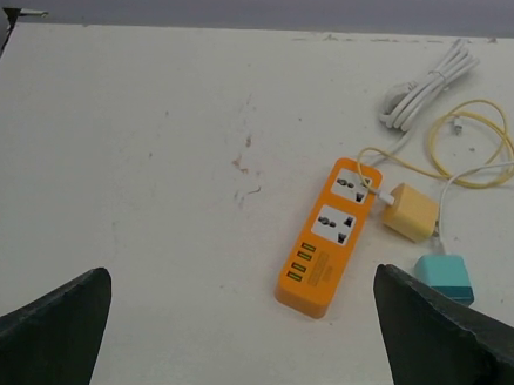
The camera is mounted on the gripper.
An arm moving in from the image's left side grabs the first object it reaches horizontally. Which is it, the yellow plug at (411, 214) or the orange power strip at (317, 261)? the orange power strip
Which of the orange power strip at (317, 261) or the yellow plug at (411, 214) would a right-to-left scan of the image pass over first? the yellow plug
With y measured upward from the image's bottom edge, which of the teal plug at (443, 272) or the yellow plug at (411, 214) comes first when sorting by y ascending? the teal plug
If the teal plug at (443, 272) were knocked straight sideways toward the farther of the photo's left and right edges, which edge would it head for, right or left? left
